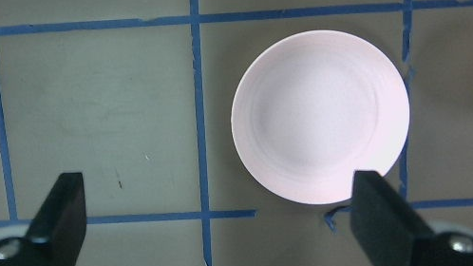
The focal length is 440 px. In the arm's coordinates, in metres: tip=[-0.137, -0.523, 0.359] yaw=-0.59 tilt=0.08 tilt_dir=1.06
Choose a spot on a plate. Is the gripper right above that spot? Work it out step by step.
Plate: at (320, 113)
Going straight down, the gripper lands at: (204, 66)
Offset right in the image ≈ 0.134 m
Offset up in the image ≈ -0.056 m
Image right, in the arm's axes = (cos(yaw), sin(yaw)) = (cos(-0.59), sin(-0.59)) = (0.831, -0.556)
Image up, in the arm's axes = (-sin(yaw), cos(yaw)) = (0.556, 0.831)
Move = offset right × image right + offset up × image up = 0.134 × (0.831, -0.556) + (-0.056) × (0.556, 0.831) = (0.080, -0.121) m
Target = tip + move = (-0.137, -0.523) + (0.080, -0.121) = (-0.057, -0.644) m
Distance to move = √(0.080² + (-0.121)²) = 0.145 m
Lined up (within 0.02 m)? 0.145 ≥ 0.02, so no
